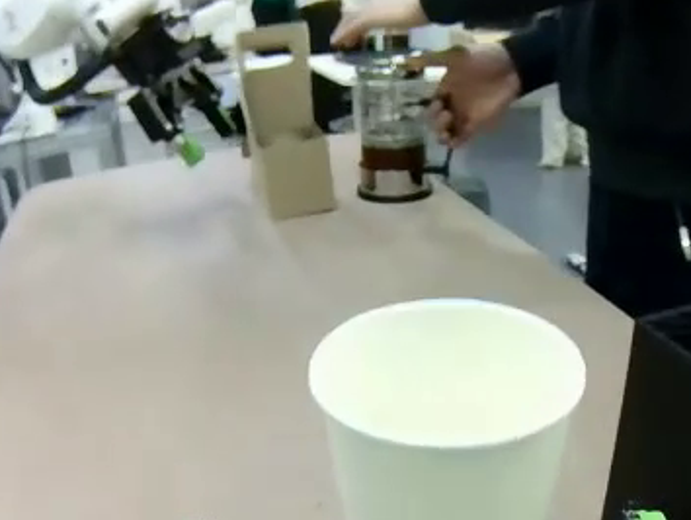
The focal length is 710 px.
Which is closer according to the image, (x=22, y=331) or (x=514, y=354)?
(x=514, y=354)

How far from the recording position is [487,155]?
458.9 cm

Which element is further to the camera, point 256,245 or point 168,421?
point 256,245

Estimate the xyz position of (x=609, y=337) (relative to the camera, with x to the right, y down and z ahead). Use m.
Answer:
(0.214, 0.059, 0.547)

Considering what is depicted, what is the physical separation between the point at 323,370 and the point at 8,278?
66.6 centimetres

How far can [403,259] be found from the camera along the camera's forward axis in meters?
0.720

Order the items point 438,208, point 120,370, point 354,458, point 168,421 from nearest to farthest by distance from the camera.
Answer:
point 354,458 → point 168,421 → point 120,370 → point 438,208

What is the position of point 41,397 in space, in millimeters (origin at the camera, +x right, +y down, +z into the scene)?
(-246, 104, 530)

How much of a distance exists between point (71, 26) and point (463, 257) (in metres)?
0.516

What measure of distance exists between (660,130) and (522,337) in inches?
17.48

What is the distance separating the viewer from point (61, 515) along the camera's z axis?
0.399 m

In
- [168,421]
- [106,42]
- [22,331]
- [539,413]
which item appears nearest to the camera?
[539,413]

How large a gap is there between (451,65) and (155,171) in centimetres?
52.8

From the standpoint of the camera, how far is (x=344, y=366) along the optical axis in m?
0.244

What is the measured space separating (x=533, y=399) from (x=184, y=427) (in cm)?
30.5

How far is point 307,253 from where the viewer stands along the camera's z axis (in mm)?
754

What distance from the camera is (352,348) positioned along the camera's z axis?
0.248 m

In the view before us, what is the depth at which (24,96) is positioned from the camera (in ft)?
7.286

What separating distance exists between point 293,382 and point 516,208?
326.0 centimetres

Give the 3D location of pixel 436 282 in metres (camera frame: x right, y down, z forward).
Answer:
(0.085, 0.020, 0.662)

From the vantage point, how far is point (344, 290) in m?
0.665

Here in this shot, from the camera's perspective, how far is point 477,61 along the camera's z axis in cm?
85.6
